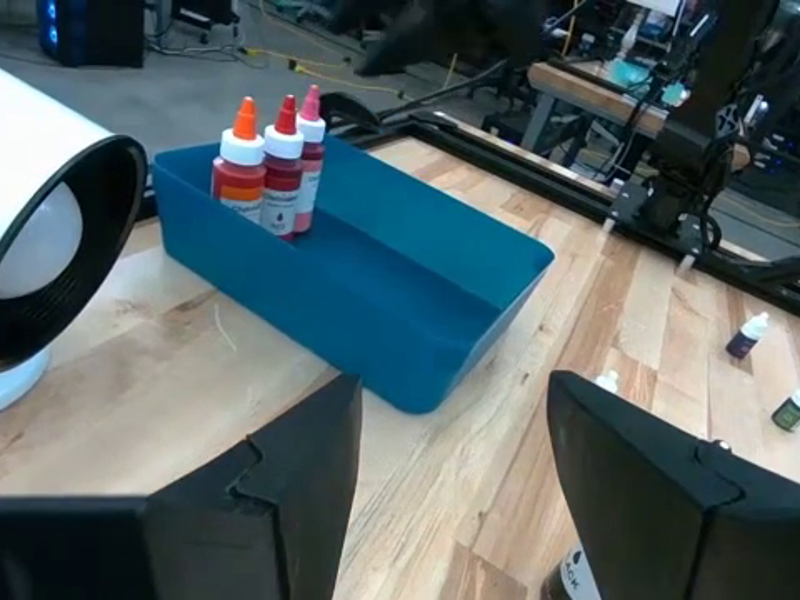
> Does pointing the jaws straight at the bottle seen at <237, 180> require an upward or a downward shift in the gripper camera image?
(1) up (2) down
(1) up
> Hey, is the blue plastic tray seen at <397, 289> within 62 cm of your fingertips right now?
(1) Yes (2) No
(1) Yes
> How far is the bottle seen at <237, 180> laterally from where the fingertips are?
(1) 12.6 cm right (2) 12.6 cm left
(2) 12.6 cm left
> The bottle seen at <237, 180>: still ahead of the fingertips after they advance 20 cm in the direction they face?
(1) No (2) Yes
(2) Yes
